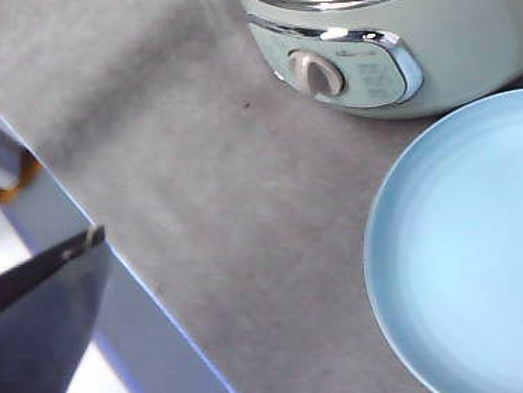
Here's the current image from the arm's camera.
Operator: Determine how far the end effector tips are from the light-blue plate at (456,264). In centimetres, please.
Robot: 26.9 cm
